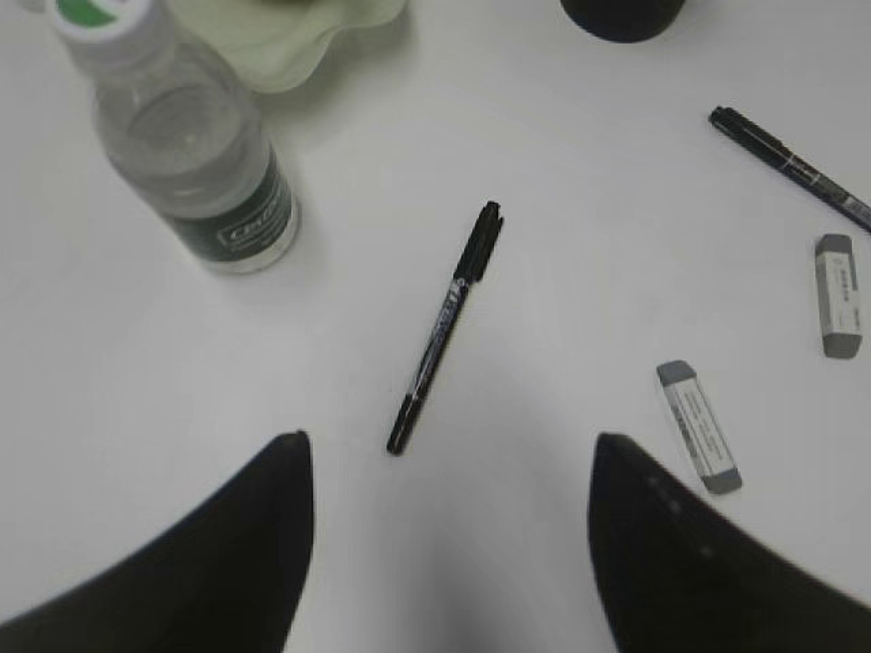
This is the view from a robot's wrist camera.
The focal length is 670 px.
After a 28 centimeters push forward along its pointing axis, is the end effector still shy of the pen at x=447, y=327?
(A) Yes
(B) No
B
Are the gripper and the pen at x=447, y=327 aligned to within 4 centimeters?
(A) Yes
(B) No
B
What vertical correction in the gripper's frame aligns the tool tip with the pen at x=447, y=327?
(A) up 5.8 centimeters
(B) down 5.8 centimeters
B
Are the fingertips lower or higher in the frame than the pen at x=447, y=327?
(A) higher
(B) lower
B
